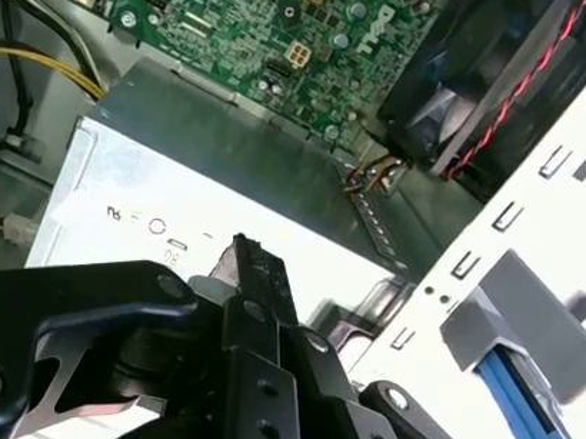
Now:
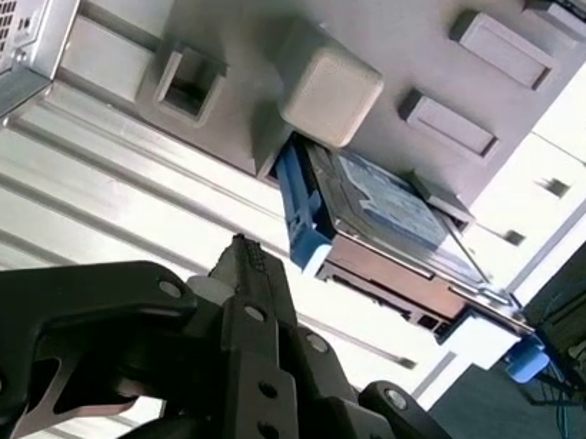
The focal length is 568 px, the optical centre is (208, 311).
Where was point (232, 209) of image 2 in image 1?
[415, 375]
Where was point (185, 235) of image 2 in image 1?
hidden
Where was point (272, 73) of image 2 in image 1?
hidden
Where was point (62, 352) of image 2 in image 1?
on the gripper
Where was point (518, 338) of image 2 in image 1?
out of view
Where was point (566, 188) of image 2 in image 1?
out of view
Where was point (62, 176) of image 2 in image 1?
hidden
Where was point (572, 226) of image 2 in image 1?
out of view
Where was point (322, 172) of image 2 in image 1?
[540, 395]
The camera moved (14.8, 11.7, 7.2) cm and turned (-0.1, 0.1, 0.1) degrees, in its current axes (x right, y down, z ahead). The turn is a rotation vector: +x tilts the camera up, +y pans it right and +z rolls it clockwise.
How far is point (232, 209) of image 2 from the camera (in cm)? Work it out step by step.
Match in image 1: (415, 375)
Lens distortion: small
Corrected for the turn = (415, 375) rotated by (0.1, -0.1, -0.1) degrees = (414, 374)
Shift in x = 414 - 232 = 182 px
Pixels from centre = 414 - 208 = 206 px
Depth = (focal length * move right - pixels from centre * move ahead) / shift = (568 * 14.8 - 206 * 7.2) / 182 = (8406.4 - 1483.2) / 182 = 6923.2 / 182 = 38.0 cm
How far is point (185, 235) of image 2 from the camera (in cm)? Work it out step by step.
Match in image 1: hidden, so can't triangulate
Depth: about 38.6 cm
